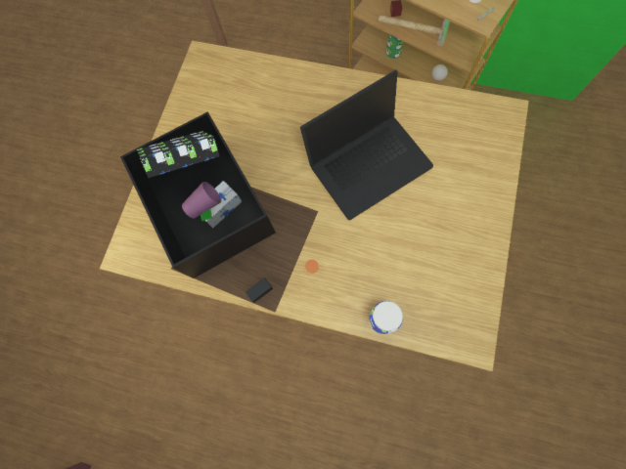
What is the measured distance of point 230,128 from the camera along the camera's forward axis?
144.7 centimetres

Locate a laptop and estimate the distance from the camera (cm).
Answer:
[363,149], 138.0 cm

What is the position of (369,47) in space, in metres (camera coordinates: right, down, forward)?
(0.257, -0.855, 1.865)

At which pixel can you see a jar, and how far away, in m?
(385, 318), 1.117 m

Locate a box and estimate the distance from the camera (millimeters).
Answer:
(177, 153), 1146 millimeters

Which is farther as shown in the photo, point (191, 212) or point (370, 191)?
point (370, 191)

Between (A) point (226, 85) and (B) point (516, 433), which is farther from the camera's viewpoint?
(B) point (516, 433)

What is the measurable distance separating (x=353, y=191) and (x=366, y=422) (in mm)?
1207

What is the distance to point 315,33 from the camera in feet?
8.53

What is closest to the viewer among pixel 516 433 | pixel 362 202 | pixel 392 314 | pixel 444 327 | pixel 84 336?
pixel 392 314

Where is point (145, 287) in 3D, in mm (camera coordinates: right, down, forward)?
(-900, 286, 2192)

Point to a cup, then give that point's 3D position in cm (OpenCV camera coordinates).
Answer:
(201, 200), at (-32.6, -9.9, 119.8)

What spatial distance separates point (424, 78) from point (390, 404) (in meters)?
1.52

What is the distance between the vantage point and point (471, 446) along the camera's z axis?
1890 millimetres

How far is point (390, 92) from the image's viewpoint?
1286 millimetres

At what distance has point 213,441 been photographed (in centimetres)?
195.8

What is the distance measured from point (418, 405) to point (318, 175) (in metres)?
1.27

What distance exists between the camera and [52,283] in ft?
7.31

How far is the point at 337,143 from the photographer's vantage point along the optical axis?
134.7cm

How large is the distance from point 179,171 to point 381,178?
69.0 cm

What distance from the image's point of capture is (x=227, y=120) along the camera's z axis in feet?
4.78
